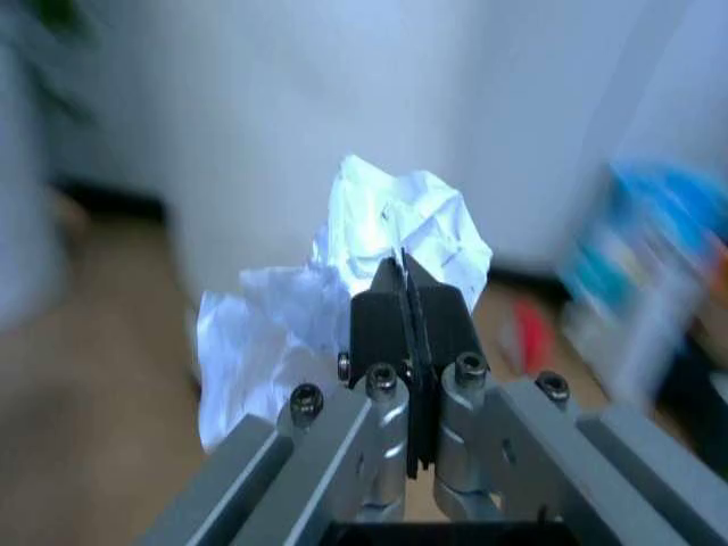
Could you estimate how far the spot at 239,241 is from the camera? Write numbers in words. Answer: Thirty-nine centimetres.
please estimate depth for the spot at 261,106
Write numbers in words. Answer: Thirty-four centimetres.
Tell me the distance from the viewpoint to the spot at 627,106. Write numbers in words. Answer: Seventy-three centimetres.
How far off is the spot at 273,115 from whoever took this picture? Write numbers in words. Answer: Thirty-four centimetres.
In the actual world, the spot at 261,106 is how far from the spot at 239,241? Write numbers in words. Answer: Eleven centimetres.
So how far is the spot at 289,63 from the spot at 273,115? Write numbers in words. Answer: Four centimetres.
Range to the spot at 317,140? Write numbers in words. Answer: Thirty-four centimetres.
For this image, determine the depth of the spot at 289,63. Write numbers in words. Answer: Thirty-two centimetres.
